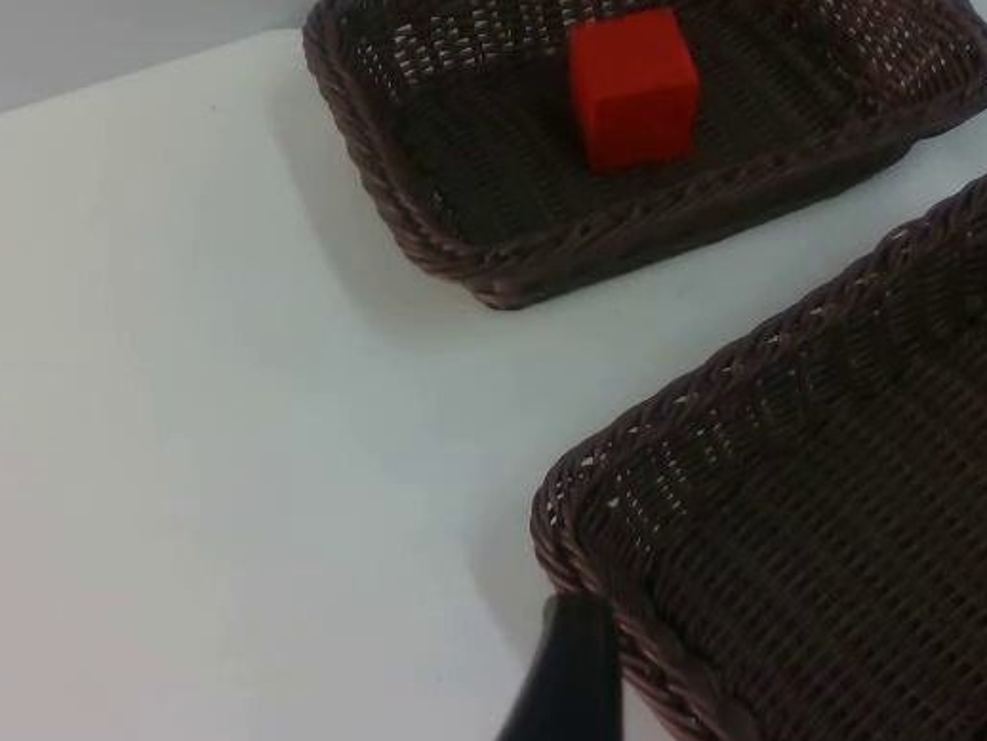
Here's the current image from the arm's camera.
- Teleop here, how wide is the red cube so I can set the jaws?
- Around 58 mm, I'd say.
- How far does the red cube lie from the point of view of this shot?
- Roughly 530 mm.
